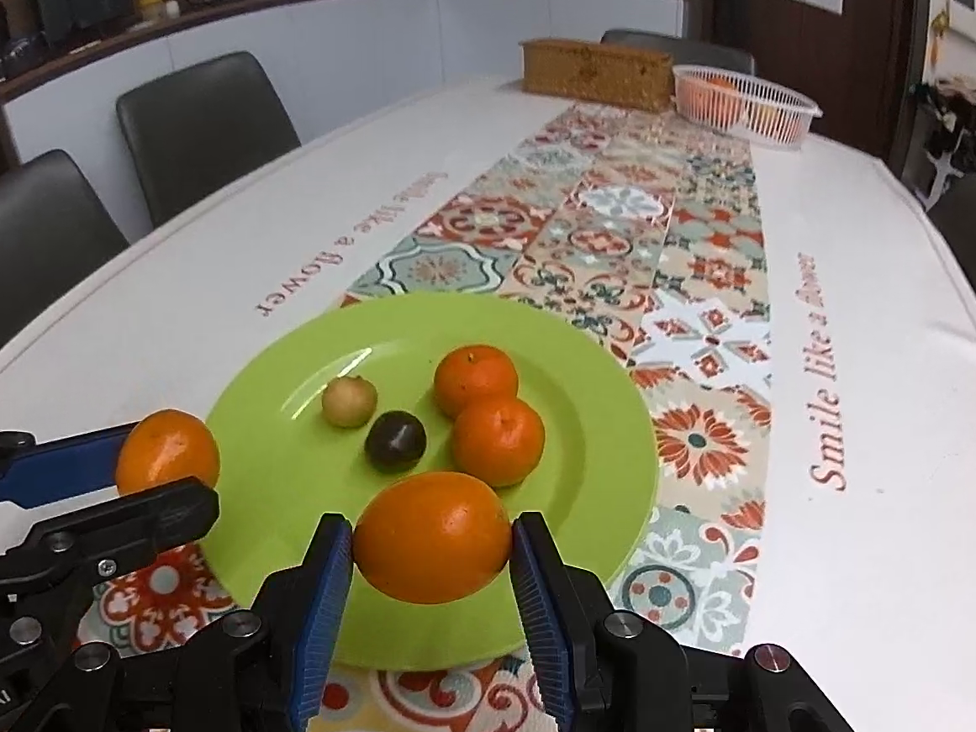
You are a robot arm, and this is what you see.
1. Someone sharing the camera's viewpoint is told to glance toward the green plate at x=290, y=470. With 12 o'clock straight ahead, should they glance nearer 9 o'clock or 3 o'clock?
9 o'clock
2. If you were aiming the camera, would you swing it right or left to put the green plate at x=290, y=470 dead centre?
left
